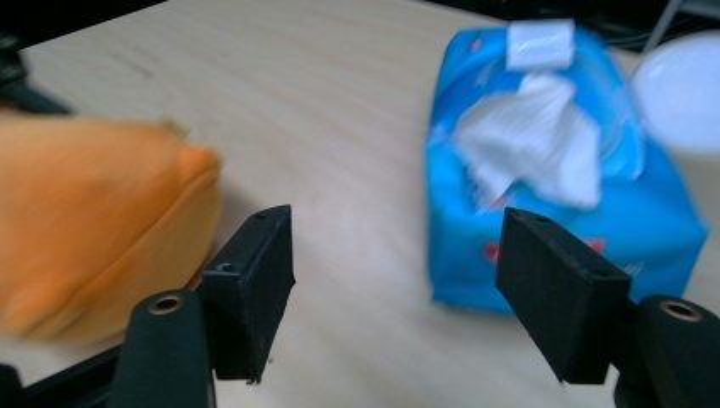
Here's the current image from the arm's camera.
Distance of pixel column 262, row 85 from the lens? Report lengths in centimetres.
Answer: 37 cm.
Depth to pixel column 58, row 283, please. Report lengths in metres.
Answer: 0.15 m.
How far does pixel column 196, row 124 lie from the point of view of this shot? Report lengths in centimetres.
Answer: 33 cm.
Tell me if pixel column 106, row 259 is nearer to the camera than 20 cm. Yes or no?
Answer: Yes.
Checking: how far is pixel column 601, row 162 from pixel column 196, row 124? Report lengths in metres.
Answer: 0.31 m.
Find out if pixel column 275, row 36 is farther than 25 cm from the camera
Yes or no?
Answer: Yes.
